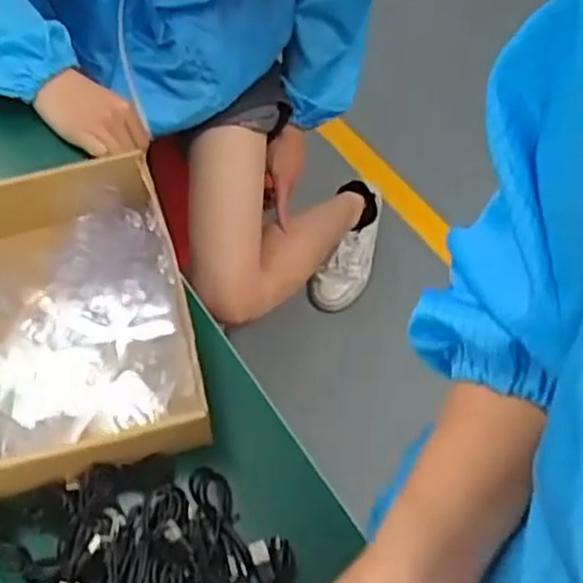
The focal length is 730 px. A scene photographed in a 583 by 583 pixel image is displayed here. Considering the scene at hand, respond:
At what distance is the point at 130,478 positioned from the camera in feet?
1.817

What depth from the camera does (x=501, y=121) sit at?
1.108 feet

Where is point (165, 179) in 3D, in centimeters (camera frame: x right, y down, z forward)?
(-17.3, -15.4, 98.6)

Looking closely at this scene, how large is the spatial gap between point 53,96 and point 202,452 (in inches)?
14.34

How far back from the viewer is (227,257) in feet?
3.513

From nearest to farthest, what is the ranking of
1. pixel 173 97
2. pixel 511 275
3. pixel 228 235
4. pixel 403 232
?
1. pixel 511 275
2. pixel 173 97
3. pixel 228 235
4. pixel 403 232

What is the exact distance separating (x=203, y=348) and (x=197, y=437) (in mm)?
76

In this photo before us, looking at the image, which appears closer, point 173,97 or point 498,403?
point 498,403

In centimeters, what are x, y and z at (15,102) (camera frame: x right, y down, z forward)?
(-27.7, -18.9, 69.1)

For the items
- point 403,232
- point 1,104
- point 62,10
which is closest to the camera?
point 1,104

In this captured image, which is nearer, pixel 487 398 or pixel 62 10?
pixel 487 398

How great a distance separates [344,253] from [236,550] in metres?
0.952

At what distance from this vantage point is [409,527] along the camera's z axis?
0.359 m

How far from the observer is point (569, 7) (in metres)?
0.304

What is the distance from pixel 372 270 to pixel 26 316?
3.349 feet

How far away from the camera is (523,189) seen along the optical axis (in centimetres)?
33.8

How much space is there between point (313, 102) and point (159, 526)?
0.734m

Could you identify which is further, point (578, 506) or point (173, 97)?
point (173, 97)

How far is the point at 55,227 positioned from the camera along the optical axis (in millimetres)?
650

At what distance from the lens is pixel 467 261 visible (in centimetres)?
38.8

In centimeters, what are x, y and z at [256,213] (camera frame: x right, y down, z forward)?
(-5.3, -11.7, 108.5)

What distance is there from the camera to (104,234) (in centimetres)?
61.3

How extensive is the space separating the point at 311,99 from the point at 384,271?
0.550 m
